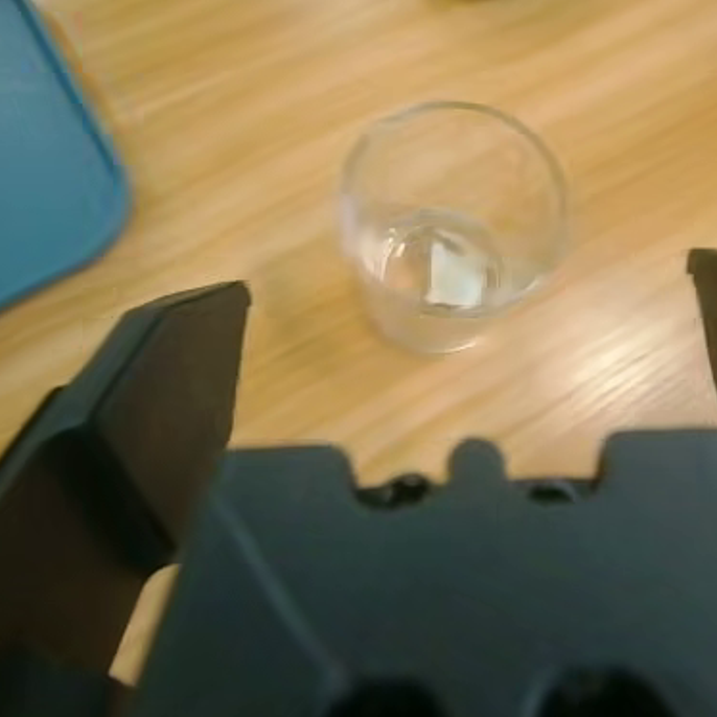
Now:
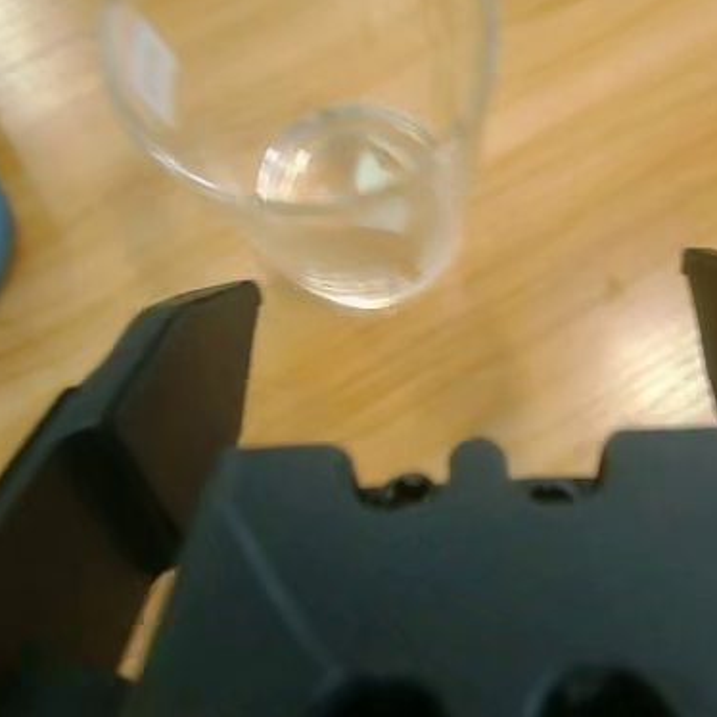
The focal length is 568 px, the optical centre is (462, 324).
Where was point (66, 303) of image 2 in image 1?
[171, 249]
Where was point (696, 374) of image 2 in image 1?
[613, 313]
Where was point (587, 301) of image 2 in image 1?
[540, 261]
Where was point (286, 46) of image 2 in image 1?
[330, 75]
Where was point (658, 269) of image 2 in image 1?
[589, 241]
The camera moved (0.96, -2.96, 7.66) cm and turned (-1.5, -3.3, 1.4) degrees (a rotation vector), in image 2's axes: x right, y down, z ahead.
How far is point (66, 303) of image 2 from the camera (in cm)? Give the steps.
Match in image 1: (171, 249)
Lens distortion: small
With the camera's turn undone = (171, 249) rotated by (1.5, 3.3, -1.4) degrees = (208, 243)
Disparity in x = 208 − 66 = 142 px
Pixels from centre = 208 − 462 = -254 px
Depth = (focal length × move right − pixels from centre × move ahead) / disparity = (568 × 0.96 − (-254) × 7.66) / 142 = (545.28 − (-1945.64)) / 142 = 2490.92 / 142 = 17.5 cm
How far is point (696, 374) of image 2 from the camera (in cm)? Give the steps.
Match in image 1: (613, 313)
Lens distortion: small
With the camera's turn undone = (613, 313) rotated by (1.5, 3.3, -1.4) degrees = (648, 294)
Disparity in y = 294 − 374 = -80 px
Pixels from centre = 294 − 324 = -30 px
Depth = (focal length × move down − pixels from centre × move ahead) / disparity = (568 × (-2.96) − (-30) × 7.66) / (-80) = (-1681.28 − (-229.8)) / (-80) = -1451.48 / (-80) = 18.1 cm
